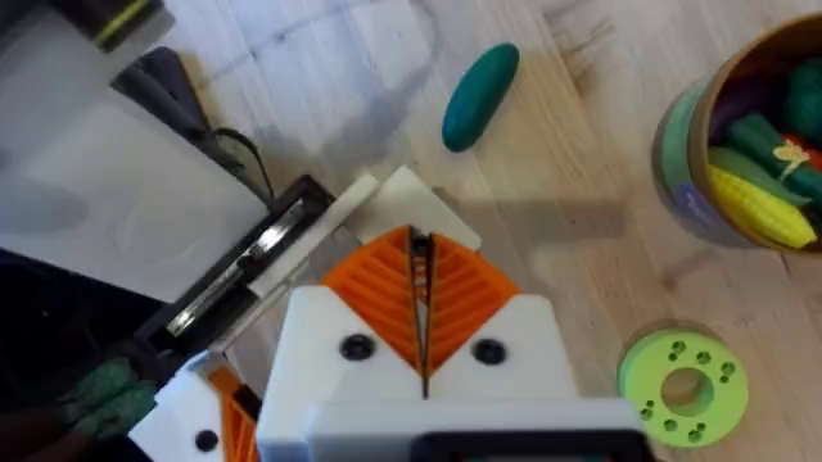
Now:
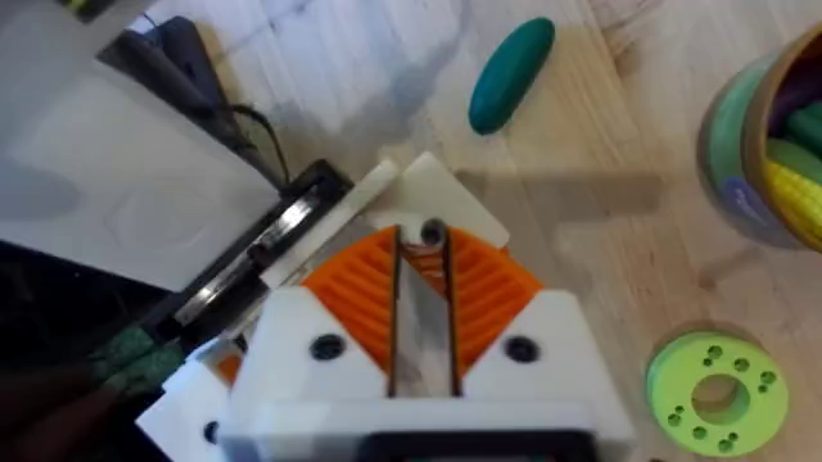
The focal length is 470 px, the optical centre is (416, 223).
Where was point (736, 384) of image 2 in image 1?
[700, 376]
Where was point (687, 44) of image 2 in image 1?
[637, 65]
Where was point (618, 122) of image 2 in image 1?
[579, 137]
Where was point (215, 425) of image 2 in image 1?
[212, 428]
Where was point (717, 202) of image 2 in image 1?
[673, 207]
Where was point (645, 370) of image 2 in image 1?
[616, 368]
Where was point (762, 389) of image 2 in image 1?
[724, 380]
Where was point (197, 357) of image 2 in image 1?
[189, 368]
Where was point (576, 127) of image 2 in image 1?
[541, 143]
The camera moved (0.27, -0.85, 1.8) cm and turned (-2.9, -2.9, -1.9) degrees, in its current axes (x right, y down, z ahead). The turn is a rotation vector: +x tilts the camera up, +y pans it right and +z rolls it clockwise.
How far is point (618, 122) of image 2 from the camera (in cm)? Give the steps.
In image 1: (579, 137)
Lens distortion: small
Corrected for the turn = (579, 137) rotated by (2.9, 2.9, 1.9) degrees = (611, 116)
Parallax in x = 611 − 618 = -7 px, too small to triangulate
Depth by eye ≈ 34.2 cm
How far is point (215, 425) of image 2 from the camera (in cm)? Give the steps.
In image 1: (212, 428)
Lens distortion: small
Corrected for the turn = (212, 428) rotated by (2.9, 2.9, 1.9) degrees = (237, 390)
Parallax in y = 390 − 425 = -35 px
Pixels from centre = 390 − 223 = 167 px
Depth = (focal length × move down − pixels from centre × move ahead) / parallax = (470 × (-0.85) − 167 × 1.8) / (-35) = (-399.5 − 300.6) / (-35) = -700.1 / (-35) = 20.0 cm
